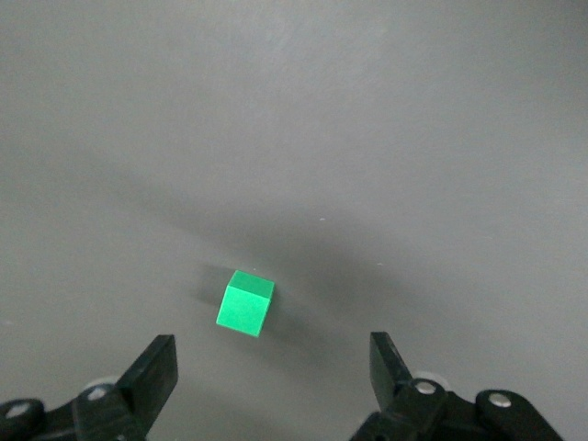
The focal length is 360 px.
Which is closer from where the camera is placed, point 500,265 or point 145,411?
point 145,411

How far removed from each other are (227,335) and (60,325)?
15.4cm

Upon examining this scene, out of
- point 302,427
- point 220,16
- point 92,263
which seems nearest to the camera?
point 220,16

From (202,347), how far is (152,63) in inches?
9.54

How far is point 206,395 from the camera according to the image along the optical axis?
334 millimetres

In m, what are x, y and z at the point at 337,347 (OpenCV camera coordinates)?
(0.036, 0.110, 0.318)

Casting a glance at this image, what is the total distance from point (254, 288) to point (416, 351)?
0.157 m

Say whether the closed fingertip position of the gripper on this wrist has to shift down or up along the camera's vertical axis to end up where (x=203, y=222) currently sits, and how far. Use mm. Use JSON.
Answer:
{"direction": "up", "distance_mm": 64}

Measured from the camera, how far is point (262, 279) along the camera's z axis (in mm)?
303

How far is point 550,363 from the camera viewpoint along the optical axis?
31.4cm

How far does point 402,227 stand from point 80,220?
271 millimetres

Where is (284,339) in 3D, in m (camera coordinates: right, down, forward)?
(-0.011, 0.103, 0.318)

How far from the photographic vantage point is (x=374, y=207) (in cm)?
28.9

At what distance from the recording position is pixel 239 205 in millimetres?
293

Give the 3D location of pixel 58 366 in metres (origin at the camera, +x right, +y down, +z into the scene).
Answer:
(-0.224, 0.133, 0.332)

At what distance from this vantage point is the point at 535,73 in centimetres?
26.3

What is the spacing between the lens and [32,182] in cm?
29.5

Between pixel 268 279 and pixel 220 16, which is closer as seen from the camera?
pixel 220 16

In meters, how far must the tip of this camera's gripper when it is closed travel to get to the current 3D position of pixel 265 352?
0.167

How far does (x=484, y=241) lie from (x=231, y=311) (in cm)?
21.3

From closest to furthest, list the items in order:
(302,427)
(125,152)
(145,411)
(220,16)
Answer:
1. (145,411)
2. (220,16)
3. (125,152)
4. (302,427)

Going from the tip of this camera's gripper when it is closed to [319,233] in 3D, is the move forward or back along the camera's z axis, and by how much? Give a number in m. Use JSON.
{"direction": "forward", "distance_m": 0.132}

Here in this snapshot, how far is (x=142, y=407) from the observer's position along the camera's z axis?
120mm

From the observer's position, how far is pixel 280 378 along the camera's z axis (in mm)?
327

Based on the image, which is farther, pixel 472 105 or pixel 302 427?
pixel 302 427

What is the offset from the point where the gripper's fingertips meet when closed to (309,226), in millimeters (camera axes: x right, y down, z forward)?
(20, -61, 131)

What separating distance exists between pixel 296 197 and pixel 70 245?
201 mm
